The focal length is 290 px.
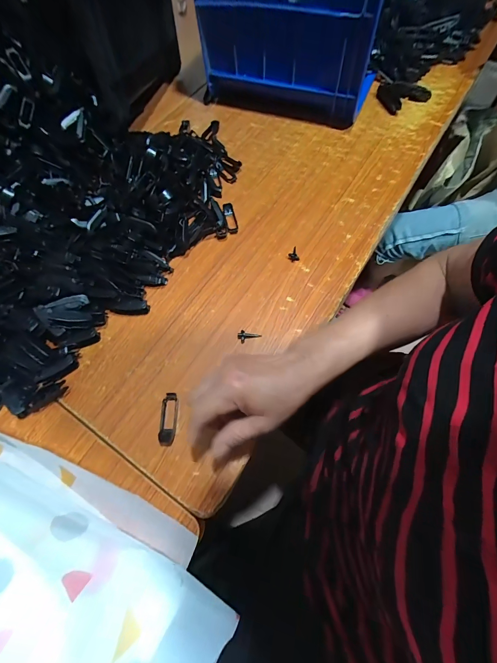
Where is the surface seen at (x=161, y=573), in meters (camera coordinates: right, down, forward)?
(-0.081, 0.225, 0.269)

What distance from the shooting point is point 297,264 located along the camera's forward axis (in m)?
0.427

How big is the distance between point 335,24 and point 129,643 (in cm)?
78.0

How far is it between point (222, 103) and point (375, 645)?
0.873m

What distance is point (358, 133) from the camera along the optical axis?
0.535 metres

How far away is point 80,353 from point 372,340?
0.361 meters

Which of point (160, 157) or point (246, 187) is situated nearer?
point (160, 157)

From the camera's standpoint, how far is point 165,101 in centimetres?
62.0

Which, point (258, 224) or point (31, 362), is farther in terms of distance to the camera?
point (258, 224)

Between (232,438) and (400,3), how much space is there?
0.866 metres

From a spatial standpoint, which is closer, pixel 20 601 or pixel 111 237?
pixel 20 601

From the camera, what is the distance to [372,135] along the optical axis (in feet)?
1.732

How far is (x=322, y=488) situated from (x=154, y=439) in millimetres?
217

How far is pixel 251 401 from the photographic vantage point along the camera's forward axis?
0.828 feet

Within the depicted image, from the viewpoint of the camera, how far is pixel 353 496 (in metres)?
0.306

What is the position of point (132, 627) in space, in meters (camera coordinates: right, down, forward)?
(-0.101, 0.258, 0.252)

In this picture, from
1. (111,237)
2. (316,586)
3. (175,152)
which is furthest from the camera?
(175,152)

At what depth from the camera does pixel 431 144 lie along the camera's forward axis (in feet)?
1.649

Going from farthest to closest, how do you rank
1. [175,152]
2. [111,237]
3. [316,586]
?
[175,152], [111,237], [316,586]

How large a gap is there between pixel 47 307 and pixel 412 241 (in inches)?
28.07

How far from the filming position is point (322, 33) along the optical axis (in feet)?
1.518

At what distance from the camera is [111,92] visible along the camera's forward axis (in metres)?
0.448

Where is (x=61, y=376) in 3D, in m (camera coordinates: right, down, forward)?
(-0.236, 0.057, 0.365)
